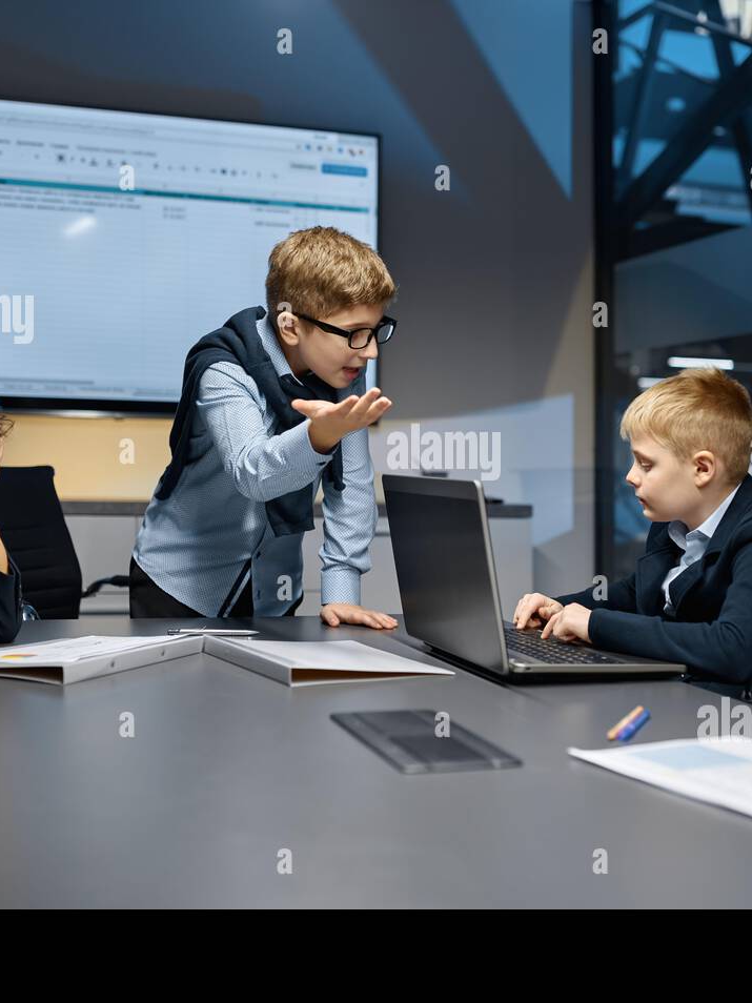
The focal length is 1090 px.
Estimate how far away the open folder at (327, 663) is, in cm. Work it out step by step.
Endpoints: (219, 659), (442, 666)
Actual size: about 30.2 cm
Size in the image = sqrt((442 - 219)^2 + (666 - 659)^2) = 223 px
Depth = focal length * actual size / size in the image = 1090 * 30.2 / 223 = 147.6 cm
